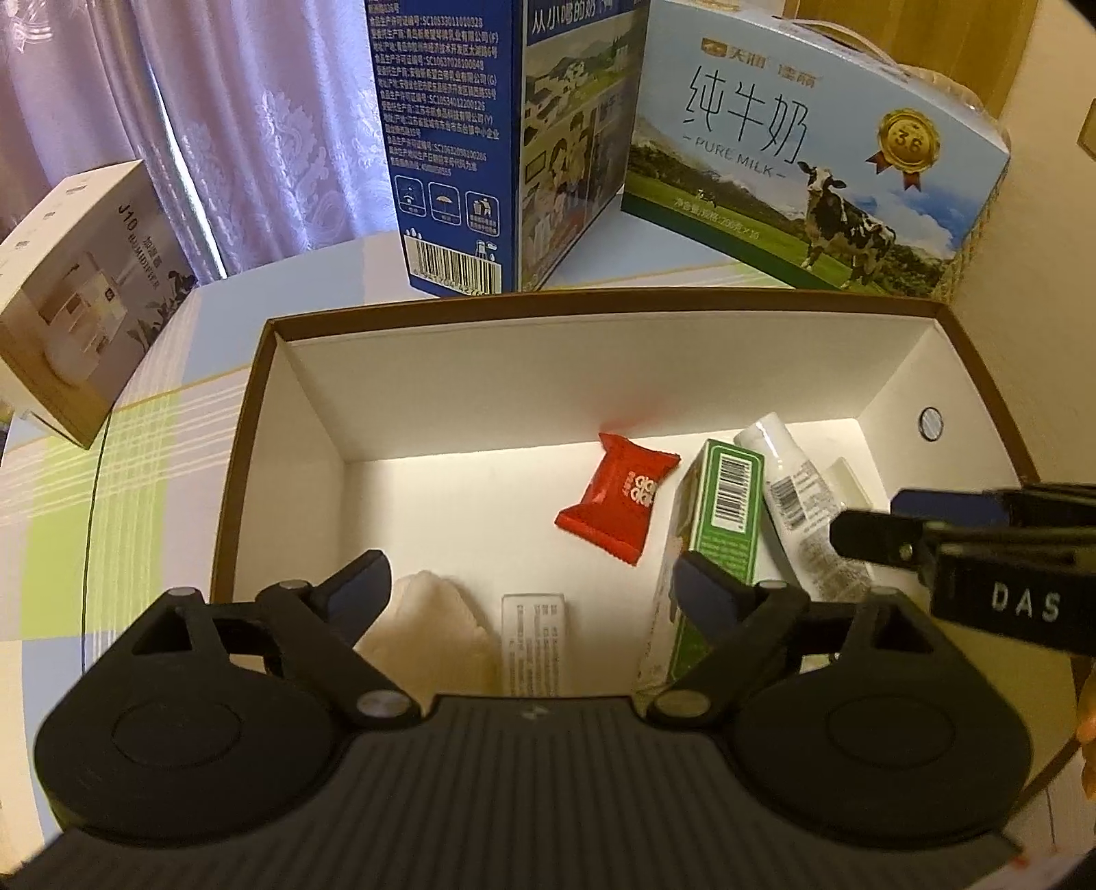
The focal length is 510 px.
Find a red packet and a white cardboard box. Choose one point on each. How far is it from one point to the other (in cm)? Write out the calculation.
Red packet: at (610, 514), depth ≈ 25.3 cm
White cardboard box: at (431, 434), depth ≈ 26.6 cm
Difference across the image ≈ 10.1 cm
Depth difference = 26.6 - 25.3 = 1.3 cm
Distance = sqrt(difference across the image^2 + depth difference^2) = sqrt(10.1^2 + 1.3^2) = 10.2 cm
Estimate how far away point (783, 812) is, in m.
0.039
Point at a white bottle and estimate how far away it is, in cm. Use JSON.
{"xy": [801, 502], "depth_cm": 22.6}
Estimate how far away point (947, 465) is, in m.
0.221
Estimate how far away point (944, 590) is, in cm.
10.4
